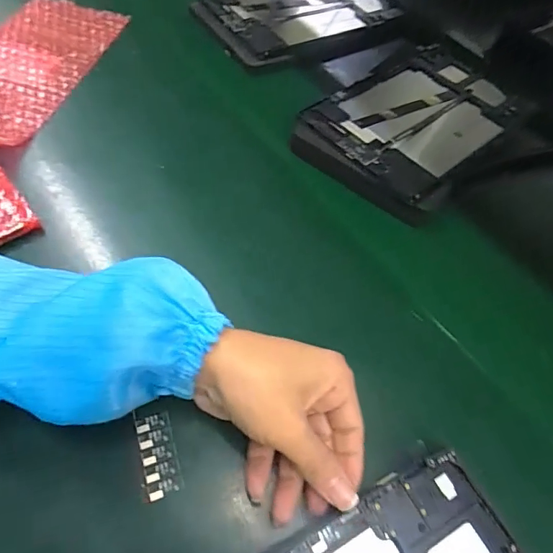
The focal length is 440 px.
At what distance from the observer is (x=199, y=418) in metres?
0.28

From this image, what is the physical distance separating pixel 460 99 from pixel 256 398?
16.36 inches

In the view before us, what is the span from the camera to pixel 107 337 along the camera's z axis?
208 mm

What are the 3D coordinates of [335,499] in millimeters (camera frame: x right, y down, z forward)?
(31, 119, 232)

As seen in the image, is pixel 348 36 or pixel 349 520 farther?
pixel 348 36

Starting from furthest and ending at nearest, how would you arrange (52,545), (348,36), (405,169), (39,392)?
1. (348,36)
2. (405,169)
3. (52,545)
4. (39,392)

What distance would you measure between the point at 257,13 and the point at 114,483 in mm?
543

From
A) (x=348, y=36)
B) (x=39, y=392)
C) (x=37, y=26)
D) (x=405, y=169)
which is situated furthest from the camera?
(x=348, y=36)

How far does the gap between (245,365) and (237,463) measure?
0.08 meters

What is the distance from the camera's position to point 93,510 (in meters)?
0.25

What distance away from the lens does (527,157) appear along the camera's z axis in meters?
0.46

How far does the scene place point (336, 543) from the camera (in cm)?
23.2

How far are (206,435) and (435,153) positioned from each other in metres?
0.33

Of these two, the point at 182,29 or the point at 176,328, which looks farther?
the point at 182,29

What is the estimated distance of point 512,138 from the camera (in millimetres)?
455

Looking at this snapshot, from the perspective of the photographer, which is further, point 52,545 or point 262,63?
point 262,63

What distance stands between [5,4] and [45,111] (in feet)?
1.15

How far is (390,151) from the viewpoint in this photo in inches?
16.01

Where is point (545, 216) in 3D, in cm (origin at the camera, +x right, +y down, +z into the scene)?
(26.6, -5.9, 43.0)

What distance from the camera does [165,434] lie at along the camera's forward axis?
0.28 metres

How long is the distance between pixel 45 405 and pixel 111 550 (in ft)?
0.30

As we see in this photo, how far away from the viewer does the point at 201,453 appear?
27.2 centimetres

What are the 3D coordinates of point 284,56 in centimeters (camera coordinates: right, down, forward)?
(1.0, -25.7, 51.0)
